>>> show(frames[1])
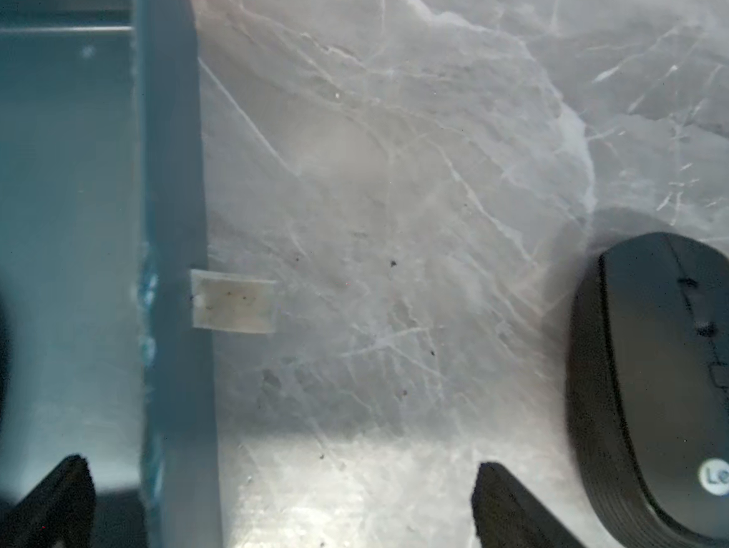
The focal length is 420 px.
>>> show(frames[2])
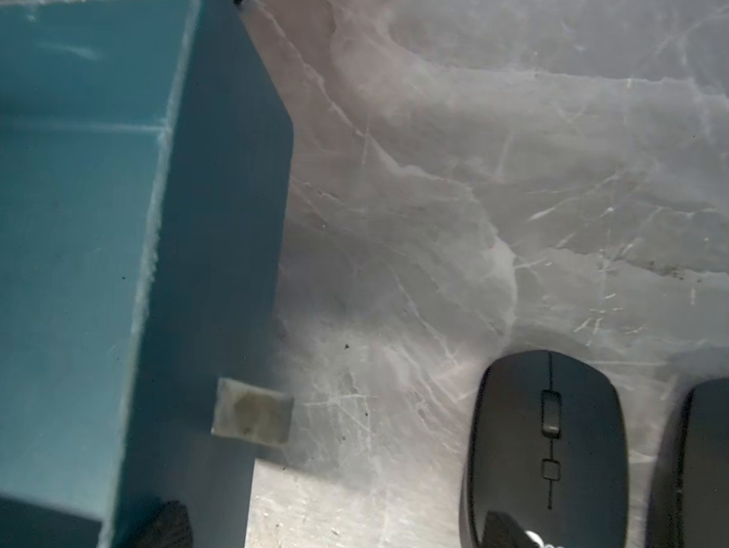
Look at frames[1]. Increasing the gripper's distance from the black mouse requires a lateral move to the left.
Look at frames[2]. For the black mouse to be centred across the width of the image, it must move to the left.
